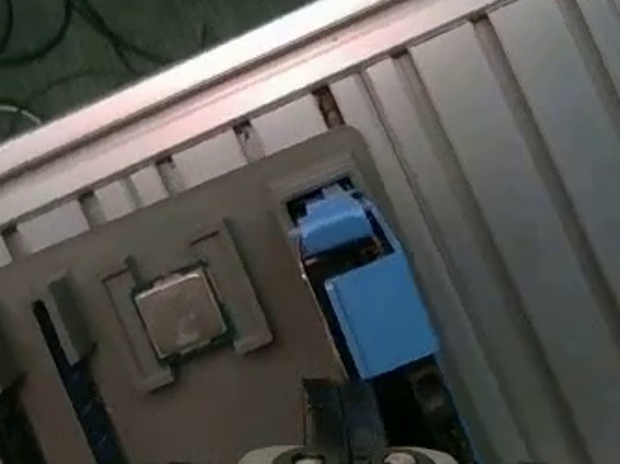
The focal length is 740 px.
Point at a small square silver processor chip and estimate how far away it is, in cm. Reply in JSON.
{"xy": [180, 314], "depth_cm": 32.0}
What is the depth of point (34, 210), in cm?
34.3
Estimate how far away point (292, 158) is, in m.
0.333
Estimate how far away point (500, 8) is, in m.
0.338
